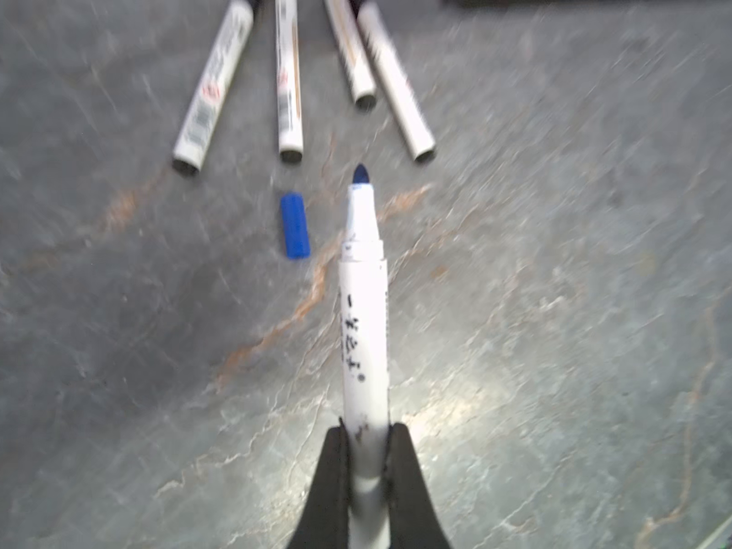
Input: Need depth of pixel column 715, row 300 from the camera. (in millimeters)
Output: approx. 266 mm
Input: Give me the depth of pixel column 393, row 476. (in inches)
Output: approx. 3.1 in
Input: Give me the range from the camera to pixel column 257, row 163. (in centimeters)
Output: approx. 18.7 cm
